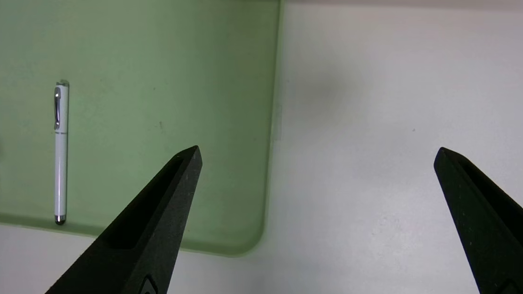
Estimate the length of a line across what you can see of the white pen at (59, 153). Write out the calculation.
Actual size: about 14.0 cm
Edges: (58, 224), (61, 80)
Size in the image = sqrt((61 - 58)^2 + (224 - 80)^2) = 144 px
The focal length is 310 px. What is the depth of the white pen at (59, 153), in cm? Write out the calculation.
Depth = focal length * actual size / size in the image = 310 * 14.0 / 144 = 30.1 cm
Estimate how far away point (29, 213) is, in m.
0.31
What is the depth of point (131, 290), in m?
0.07
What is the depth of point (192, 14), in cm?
27.6
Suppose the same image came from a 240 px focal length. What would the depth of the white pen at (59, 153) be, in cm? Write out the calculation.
Depth = focal length * actual size / size in the image = 240 * 14.0 / 144 = 23.3 cm
